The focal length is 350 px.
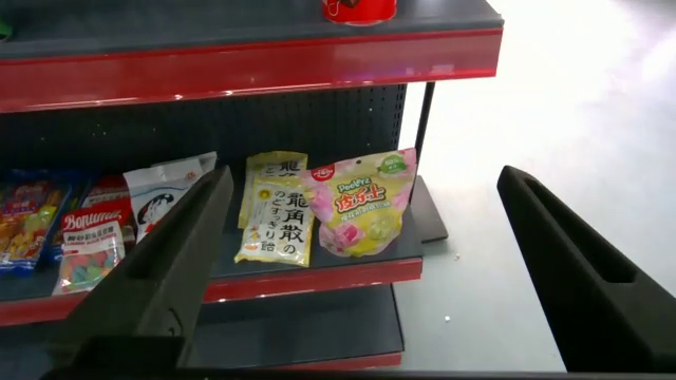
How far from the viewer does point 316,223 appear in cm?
66.6

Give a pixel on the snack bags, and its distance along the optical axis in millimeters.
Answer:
(363, 201), 549 millimeters

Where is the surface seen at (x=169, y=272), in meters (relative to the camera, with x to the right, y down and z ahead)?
(-0.038, 0.018, 0.077)

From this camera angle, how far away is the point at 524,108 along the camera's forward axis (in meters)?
1.623

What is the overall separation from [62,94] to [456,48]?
32.5 centimetres

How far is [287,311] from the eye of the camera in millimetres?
972

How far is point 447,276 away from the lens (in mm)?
1151

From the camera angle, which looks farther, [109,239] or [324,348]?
[324,348]

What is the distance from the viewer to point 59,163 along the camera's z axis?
2.429ft

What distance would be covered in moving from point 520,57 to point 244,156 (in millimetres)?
1671

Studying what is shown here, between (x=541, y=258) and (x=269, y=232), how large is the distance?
22.46 inches

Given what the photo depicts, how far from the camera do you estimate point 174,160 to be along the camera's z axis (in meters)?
0.717

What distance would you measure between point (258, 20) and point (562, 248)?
0.294 m

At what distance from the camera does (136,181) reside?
0.668m

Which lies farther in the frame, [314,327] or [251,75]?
[314,327]

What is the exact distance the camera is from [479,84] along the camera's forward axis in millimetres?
1722

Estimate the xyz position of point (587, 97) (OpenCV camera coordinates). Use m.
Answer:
(1.192, -0.461, 1.665)

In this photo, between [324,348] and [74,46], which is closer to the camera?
[74,46]
